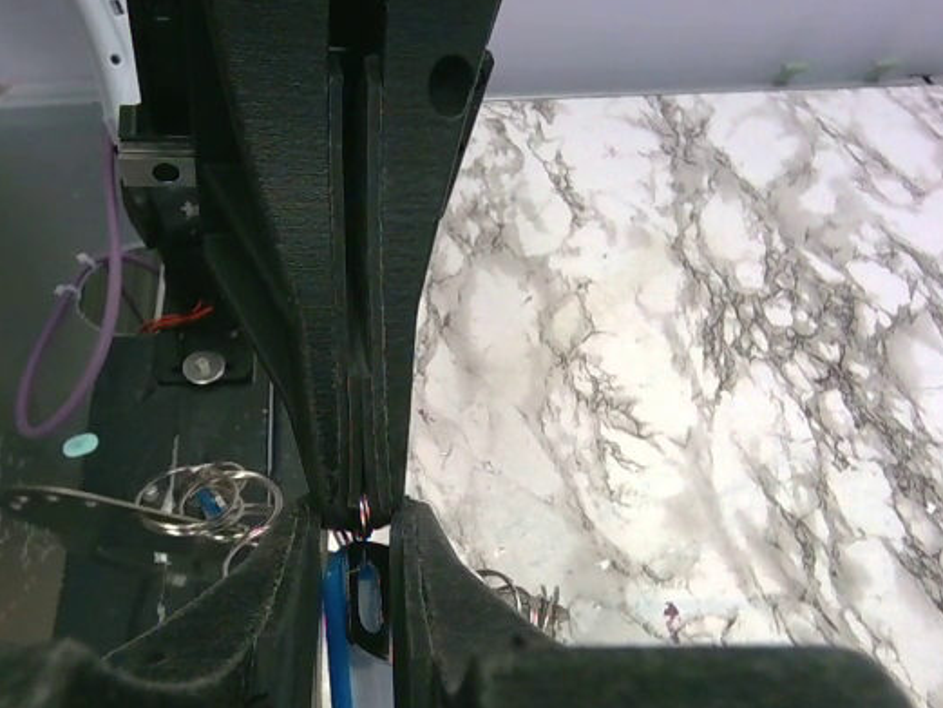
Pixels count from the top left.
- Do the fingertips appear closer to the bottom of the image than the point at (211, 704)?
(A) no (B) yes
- (A) no
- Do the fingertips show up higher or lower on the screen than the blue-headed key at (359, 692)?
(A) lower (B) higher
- (B) higher
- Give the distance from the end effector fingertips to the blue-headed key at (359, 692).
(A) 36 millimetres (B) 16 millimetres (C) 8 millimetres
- (A) 36 millimetres
